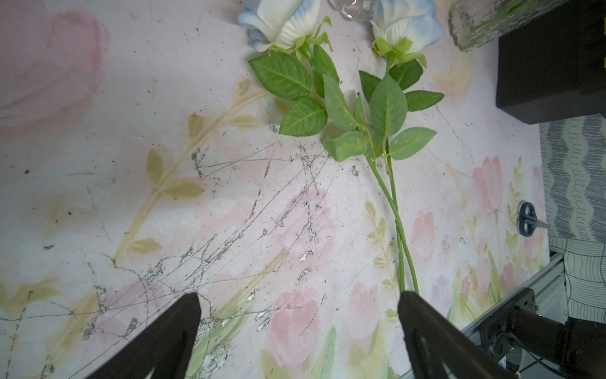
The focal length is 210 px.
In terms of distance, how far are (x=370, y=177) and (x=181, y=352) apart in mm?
245

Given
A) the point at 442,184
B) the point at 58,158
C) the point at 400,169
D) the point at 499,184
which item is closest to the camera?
the point at 58,158

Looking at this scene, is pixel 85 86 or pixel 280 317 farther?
pixel 280 317

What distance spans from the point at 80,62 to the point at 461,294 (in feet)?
1.766

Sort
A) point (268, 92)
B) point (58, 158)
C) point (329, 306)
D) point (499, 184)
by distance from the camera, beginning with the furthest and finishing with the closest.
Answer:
point (499, 184) → point (329, 306) → point (268, 92) → point (58, 158)

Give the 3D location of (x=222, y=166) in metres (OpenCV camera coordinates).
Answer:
(-0.070, -0.015, 0.195)

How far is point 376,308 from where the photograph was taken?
0.273 metres

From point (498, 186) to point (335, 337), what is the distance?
0.424 metres

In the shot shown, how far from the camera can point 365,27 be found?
27.4cm

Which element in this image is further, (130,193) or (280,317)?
(280,317)

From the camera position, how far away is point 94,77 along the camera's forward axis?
6.16 inches

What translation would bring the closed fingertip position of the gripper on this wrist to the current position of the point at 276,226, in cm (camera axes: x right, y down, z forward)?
(-2.3, -1.0, 12.1)

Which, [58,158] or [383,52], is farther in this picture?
[383,52]

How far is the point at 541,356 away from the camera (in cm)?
34.0

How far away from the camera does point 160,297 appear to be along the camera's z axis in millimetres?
172

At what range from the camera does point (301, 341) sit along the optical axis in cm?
22.6

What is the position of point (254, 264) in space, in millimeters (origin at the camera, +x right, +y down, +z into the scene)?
(-43, 72, 206)

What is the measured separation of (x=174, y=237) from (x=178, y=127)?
0.086 m

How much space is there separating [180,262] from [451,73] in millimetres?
460

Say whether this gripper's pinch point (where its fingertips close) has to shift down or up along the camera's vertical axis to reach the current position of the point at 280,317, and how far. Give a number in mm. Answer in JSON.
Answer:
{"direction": "down", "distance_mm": 76}

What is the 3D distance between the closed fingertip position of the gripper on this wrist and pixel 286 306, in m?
0.142

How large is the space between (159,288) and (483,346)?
51.4 cm

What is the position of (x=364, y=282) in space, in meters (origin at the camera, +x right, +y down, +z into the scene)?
(0.081, 0.114, 0.264)

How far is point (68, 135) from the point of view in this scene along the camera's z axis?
0.492 feet

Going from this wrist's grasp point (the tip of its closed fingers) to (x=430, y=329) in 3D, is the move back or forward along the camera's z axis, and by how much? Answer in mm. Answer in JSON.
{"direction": "back", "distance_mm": 20}

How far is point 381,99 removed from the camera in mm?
242

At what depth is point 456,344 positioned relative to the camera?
0.214 ft
